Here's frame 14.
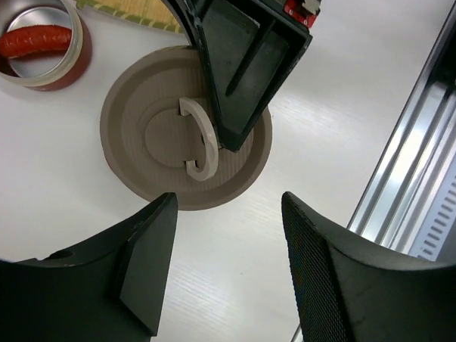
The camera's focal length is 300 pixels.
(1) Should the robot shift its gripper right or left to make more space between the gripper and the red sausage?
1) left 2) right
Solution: 2) right
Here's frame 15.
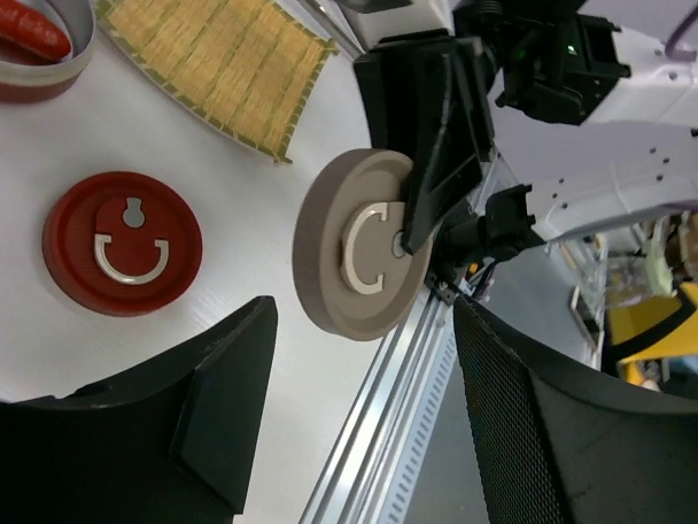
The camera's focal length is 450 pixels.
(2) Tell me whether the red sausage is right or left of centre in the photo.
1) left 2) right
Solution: 1) left
